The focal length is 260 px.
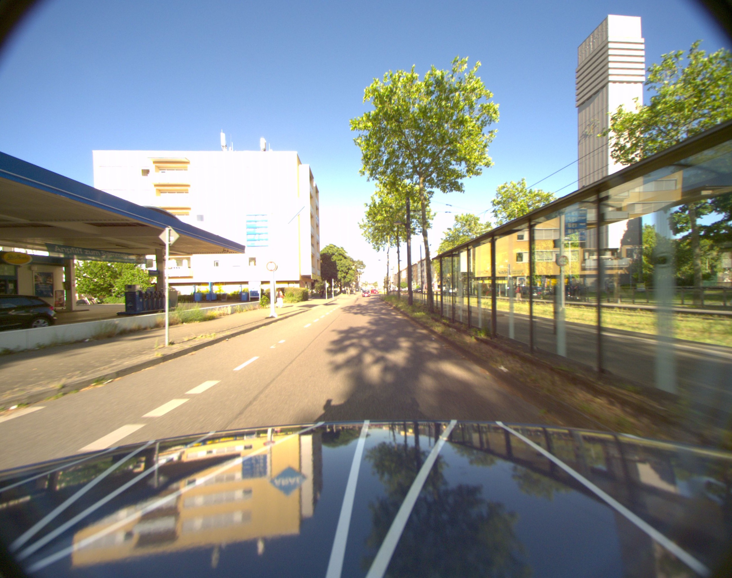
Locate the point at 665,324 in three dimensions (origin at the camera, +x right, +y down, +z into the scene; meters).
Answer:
(2.85, 0.31, 2.45)

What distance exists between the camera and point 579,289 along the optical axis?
1740 centimetres

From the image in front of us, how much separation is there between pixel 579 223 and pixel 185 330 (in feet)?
43.7

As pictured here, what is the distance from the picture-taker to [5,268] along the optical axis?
15.5 metres

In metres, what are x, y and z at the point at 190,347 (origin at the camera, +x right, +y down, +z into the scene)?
(-5.10, 1.59, 7.39)

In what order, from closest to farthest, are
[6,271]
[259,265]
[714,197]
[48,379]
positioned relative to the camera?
[714,197]
[48,379]
[6,271]
[259,265]

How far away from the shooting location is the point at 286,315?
53.1 feet

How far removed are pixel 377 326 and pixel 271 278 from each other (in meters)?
27.2

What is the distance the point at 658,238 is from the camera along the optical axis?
2.54 metres

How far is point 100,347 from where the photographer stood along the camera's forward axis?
739cm

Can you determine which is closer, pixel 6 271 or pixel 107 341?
pixel 107 341

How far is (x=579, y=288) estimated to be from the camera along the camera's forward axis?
57.0ft

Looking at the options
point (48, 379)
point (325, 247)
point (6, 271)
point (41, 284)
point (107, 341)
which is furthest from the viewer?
point (325, 247)

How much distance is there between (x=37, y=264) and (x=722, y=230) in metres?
47.3

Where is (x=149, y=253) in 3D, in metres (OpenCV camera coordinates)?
(-17.30, -3.08, 20.43)

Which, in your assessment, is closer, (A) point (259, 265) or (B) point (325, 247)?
(A) point (259, 265)

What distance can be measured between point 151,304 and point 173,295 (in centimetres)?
233

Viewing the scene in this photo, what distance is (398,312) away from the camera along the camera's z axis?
17139 mm

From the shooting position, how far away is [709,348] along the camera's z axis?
5.81m

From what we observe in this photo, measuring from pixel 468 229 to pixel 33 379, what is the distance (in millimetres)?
37597

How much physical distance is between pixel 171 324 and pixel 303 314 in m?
8.21

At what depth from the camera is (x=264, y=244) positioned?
14338 millimetres

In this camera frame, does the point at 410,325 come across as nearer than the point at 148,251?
Yes
